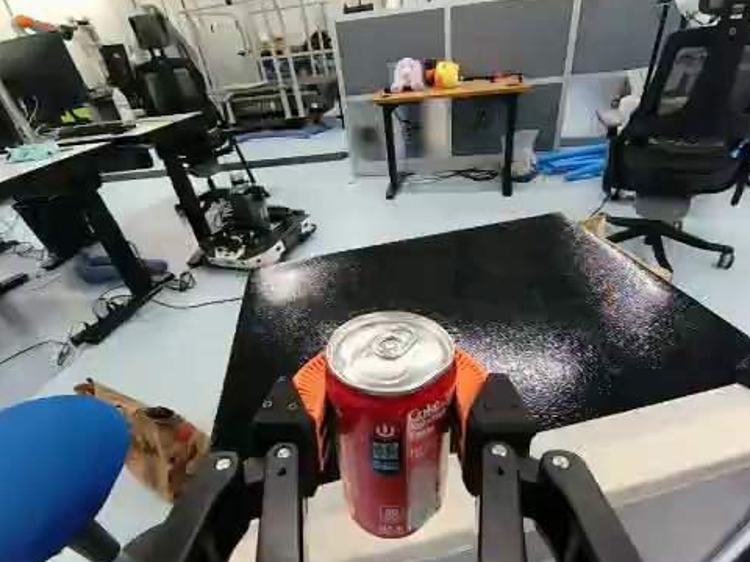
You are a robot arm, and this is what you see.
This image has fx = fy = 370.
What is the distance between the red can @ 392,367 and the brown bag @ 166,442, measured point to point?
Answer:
107.8 centimeters
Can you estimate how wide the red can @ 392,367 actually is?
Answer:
4.7 centimeters
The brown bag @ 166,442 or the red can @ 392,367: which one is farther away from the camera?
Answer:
The brown bag
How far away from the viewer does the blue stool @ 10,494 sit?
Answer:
49.2 centimeters
